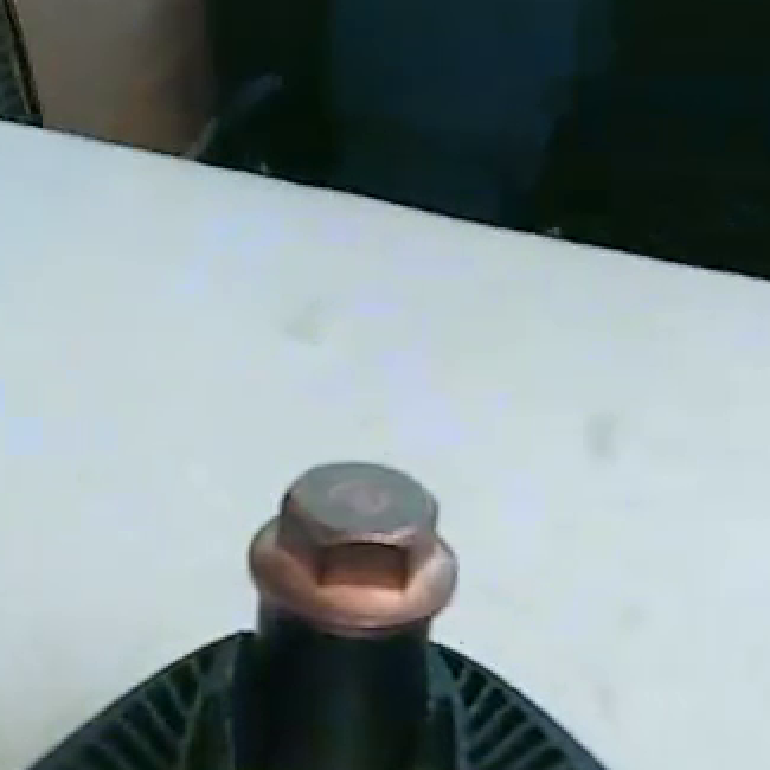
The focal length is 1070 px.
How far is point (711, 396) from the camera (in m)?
0.36
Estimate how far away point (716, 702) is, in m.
0.27
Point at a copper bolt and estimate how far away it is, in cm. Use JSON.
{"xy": [354, 562], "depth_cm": 11.3}
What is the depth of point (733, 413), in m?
0.36
